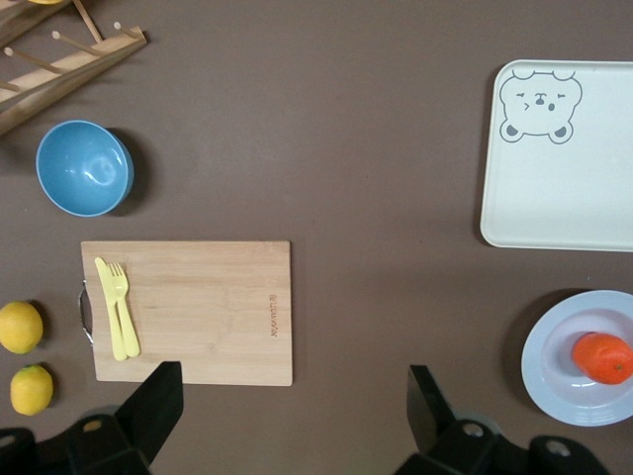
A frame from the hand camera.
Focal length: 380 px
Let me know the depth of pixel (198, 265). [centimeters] It's 59.8 centimeters away.
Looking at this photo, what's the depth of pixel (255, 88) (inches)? Roughly 22.1 inches.
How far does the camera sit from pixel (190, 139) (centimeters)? The camera is 57.9 centimeters from pixel (190, 139).
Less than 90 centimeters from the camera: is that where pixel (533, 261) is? Yes.
